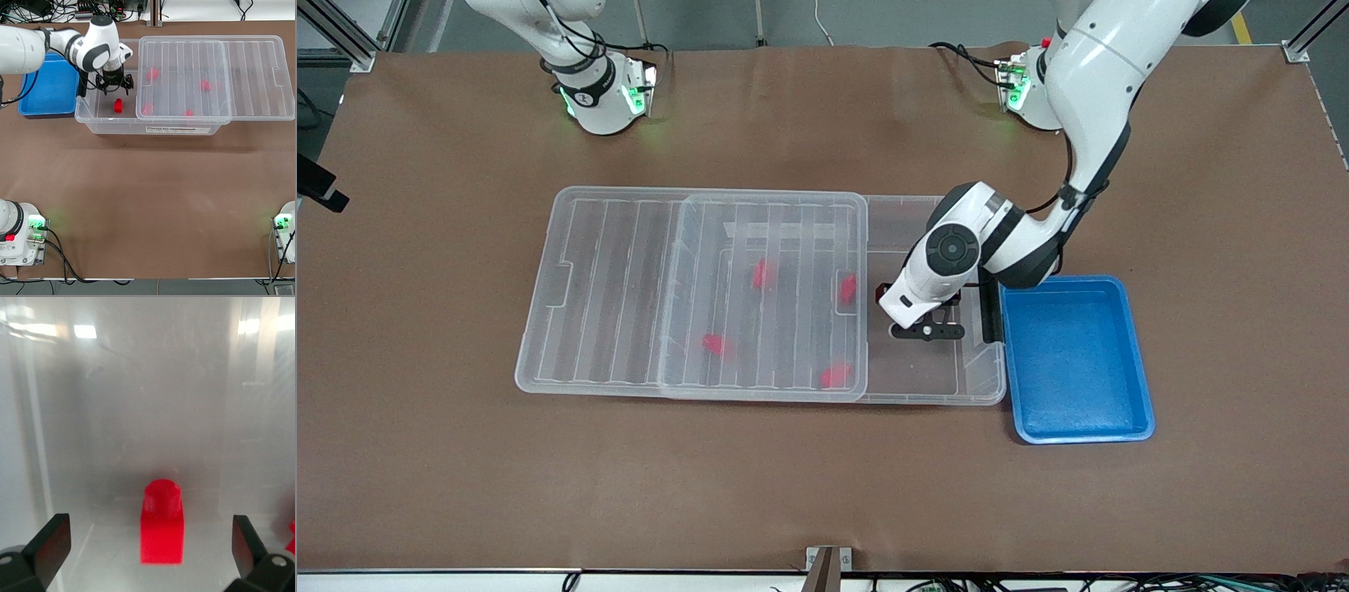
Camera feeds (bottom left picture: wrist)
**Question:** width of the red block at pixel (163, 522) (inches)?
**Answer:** 1.2 inches

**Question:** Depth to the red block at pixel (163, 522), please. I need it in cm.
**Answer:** 19.1 centimetres

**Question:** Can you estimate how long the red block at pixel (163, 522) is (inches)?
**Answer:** 2.4 inches

